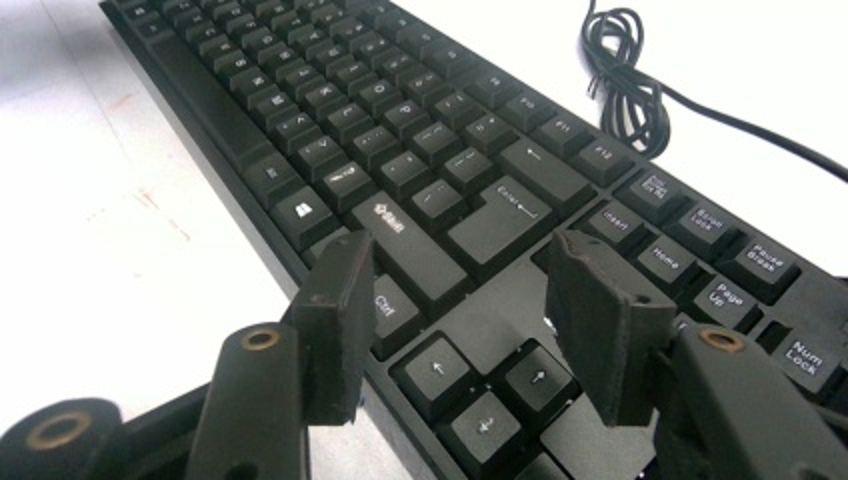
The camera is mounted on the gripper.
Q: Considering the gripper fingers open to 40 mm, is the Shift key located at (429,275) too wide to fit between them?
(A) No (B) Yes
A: A
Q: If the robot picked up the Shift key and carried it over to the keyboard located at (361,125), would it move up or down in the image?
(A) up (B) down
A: A
